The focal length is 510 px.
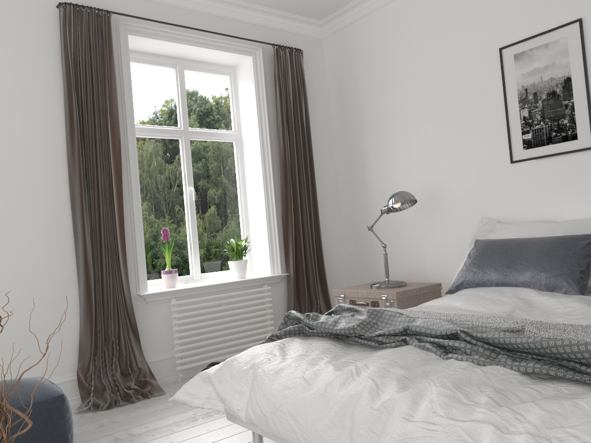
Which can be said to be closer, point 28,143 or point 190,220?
point 28,143

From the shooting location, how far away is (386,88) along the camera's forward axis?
440cm

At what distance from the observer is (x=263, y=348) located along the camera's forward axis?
2.20 m

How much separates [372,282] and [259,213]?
47.2 inches

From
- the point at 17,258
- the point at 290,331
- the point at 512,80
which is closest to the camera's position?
the point at 290,331

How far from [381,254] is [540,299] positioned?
200 cm

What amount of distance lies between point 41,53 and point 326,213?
268cm

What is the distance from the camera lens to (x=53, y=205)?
3394 mm

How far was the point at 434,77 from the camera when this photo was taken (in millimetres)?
4015

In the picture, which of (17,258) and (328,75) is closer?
(17,258)

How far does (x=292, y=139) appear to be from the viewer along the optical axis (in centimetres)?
452

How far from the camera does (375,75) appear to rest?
450 cm

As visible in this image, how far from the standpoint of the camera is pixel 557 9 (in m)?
3.26

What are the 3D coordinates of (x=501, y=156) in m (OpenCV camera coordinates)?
(1.45, -0.46, 3.61)

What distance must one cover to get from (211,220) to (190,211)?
0.23 meters

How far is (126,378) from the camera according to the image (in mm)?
3455

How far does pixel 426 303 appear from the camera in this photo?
307 centimetres

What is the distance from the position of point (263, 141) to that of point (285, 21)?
1.17m

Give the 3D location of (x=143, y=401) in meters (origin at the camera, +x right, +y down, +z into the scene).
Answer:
(-1.00, 1.18, 3.35)

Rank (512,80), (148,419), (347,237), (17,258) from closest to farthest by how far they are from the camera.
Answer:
1. (148,419)
2. (17,258)
3. (512,80)
4. (347,237)

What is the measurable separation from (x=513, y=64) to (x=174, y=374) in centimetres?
327

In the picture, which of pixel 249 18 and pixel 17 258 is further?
pixel 249 18

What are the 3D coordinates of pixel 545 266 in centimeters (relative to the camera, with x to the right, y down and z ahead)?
(134, 24, 275)
